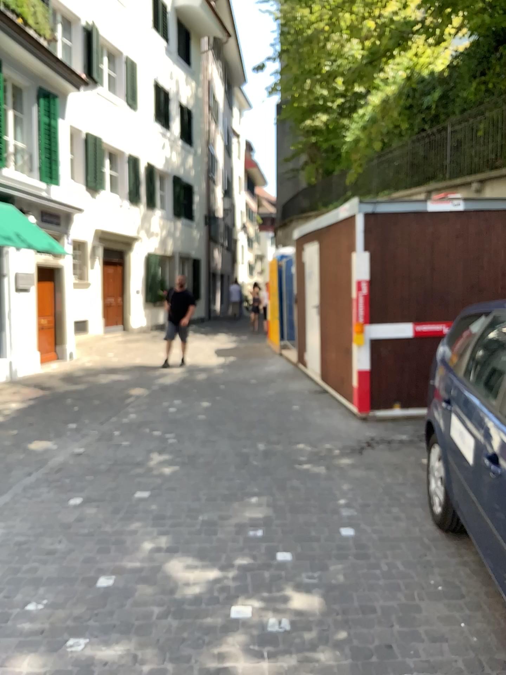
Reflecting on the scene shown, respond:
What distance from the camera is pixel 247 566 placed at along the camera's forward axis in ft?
10.5

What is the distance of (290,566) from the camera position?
125 inches

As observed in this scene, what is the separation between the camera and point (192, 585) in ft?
9.91

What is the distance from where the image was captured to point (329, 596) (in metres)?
2.88

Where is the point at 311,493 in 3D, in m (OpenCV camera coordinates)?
(0.42, 1.17, 4.26)

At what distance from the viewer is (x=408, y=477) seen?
14.6 ft

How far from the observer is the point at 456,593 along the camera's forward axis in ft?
9.39

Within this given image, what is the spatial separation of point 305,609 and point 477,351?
1.63 meters

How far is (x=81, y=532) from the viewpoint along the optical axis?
370 centimetres

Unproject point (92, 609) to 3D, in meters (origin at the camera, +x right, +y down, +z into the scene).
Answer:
(-0.80, 1.36, 2.84)

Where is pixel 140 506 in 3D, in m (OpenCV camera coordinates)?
(-0.82, 1.22, 4.09)

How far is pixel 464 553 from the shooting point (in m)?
3.24

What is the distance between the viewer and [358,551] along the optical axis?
334cm

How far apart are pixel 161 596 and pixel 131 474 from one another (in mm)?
1885
